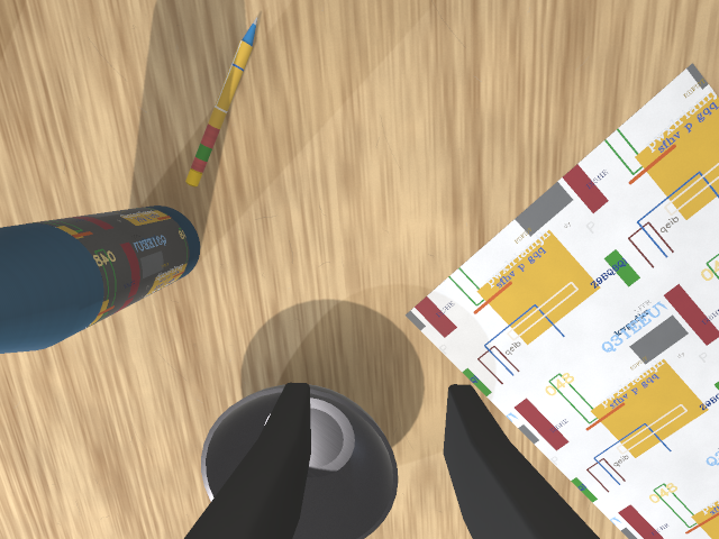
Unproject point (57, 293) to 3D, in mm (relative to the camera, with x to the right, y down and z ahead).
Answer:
(-110, 9, 141)

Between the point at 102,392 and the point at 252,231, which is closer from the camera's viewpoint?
the point at 252,231

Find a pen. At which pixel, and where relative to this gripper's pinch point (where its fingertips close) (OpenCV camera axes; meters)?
(221, 107), offset (-0.083, -0.133, 0.116)

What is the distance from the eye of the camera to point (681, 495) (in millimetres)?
272

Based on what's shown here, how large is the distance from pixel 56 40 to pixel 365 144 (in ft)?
0.616

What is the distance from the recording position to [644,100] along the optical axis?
0.698 feet

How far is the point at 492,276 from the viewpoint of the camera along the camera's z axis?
0.791 feet

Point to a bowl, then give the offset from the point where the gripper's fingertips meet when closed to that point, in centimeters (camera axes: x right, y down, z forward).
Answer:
[337, 464], offset (-2.1, 10.0, 17.4)

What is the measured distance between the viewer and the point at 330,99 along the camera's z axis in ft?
0.727

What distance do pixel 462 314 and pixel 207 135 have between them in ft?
0.623

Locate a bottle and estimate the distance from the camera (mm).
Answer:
[87,271], 153 mm

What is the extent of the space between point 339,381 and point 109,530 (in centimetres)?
23.3

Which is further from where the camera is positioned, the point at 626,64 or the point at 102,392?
the point at 102,392

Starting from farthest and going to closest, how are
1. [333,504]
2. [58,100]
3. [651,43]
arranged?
[333,504] > [58,100] > [651,43]

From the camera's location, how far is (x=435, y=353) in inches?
10.08

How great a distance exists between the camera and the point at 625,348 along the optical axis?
248mm

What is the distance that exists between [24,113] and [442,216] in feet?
0.855

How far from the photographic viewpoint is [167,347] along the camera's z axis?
0.266 metres

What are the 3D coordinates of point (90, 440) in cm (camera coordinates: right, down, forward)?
(-20.2, 12.8, 28.9)

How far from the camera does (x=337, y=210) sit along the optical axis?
237 mm
